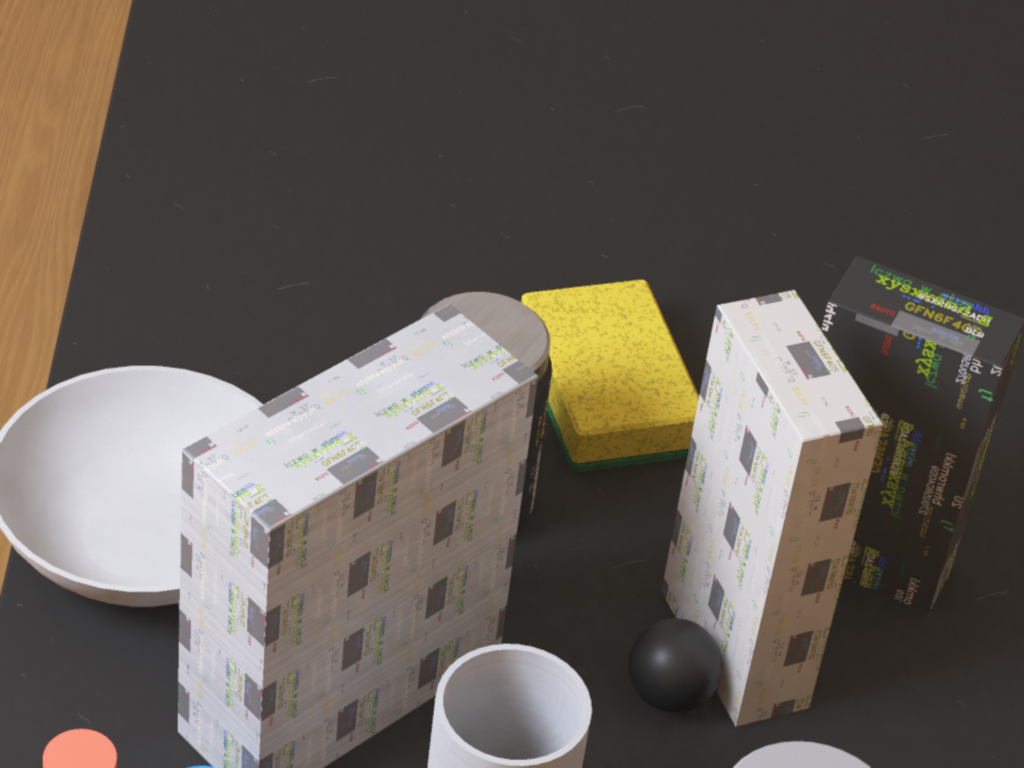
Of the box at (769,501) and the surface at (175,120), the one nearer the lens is the box at (769,501).
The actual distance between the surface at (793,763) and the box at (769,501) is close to 0.13 m.
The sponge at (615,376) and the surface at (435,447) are 0.28 m apart.
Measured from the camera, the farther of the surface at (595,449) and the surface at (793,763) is the surface at (595,449).
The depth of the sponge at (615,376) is 1.46 m.
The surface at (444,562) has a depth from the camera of 1.26 m.
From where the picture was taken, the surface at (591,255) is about 1.58 m away.
